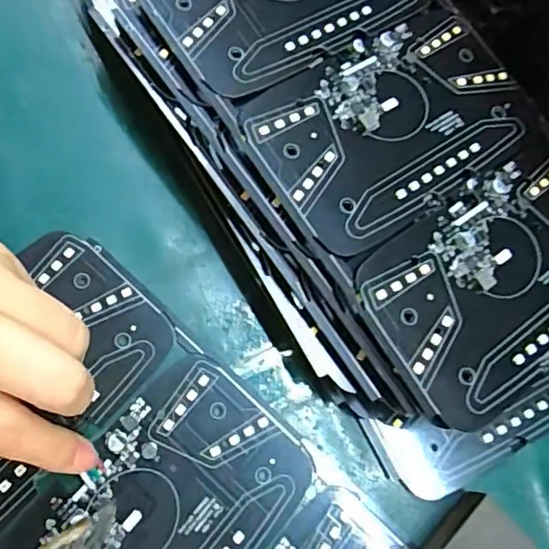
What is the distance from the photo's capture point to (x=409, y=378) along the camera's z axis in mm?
211

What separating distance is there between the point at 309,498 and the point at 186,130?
16.3 centimetres

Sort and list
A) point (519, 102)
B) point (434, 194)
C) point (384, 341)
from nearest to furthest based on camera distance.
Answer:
point (384, 341)
point (434, 194)
point (519, 102)

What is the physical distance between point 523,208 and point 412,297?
0.233 ft

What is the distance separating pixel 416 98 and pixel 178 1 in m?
0.112

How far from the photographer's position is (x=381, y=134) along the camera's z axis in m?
0.235

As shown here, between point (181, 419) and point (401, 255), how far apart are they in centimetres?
11.1

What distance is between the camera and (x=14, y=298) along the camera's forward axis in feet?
0.556

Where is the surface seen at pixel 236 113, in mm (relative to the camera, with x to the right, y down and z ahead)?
(-16, -66, 222)

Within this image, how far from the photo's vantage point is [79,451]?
0.193 metres

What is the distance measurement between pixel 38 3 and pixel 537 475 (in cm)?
32.6

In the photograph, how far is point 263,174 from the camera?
21.8 cm

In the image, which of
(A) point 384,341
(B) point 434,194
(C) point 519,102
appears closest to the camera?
(A) point 384,341

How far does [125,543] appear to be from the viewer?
20.9cm

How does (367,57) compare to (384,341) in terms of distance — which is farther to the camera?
(367,57)

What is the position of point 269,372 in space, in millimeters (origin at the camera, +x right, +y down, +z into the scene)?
(-2, 43, 240)

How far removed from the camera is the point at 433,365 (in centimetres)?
21.3

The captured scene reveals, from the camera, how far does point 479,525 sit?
0.738 ft

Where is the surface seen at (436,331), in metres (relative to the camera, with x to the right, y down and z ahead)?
(0.063, 0.022, 0.217)

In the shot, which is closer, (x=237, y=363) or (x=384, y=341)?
(x=384, y=341)

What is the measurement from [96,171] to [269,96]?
0.088 metres

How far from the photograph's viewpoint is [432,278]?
0.222 m

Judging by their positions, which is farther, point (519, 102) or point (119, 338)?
point (519, 102)
